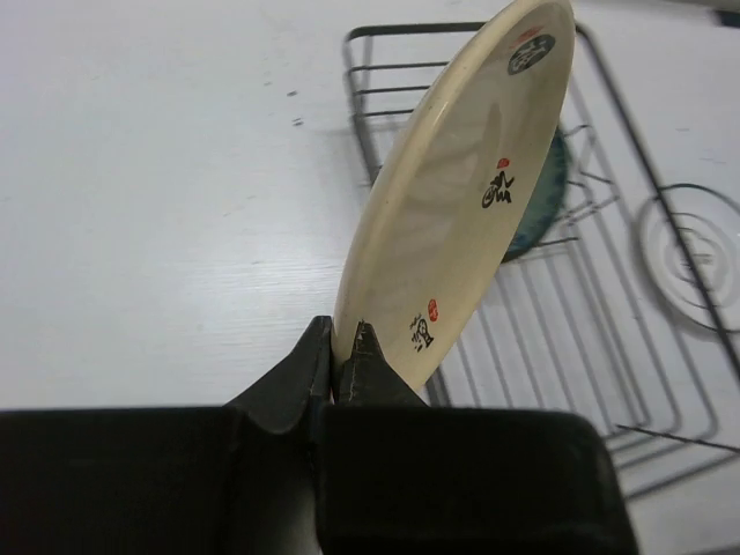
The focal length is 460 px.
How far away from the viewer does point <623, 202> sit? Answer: ~524 mm.
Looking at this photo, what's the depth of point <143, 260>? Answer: ~396 mm.
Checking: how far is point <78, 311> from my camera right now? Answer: ~373 mm.
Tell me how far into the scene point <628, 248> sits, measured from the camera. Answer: ~506 mm.
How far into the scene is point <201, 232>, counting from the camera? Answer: ~413 mm.
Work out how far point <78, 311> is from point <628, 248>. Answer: ~555 mm.
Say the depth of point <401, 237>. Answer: ~152 mm.
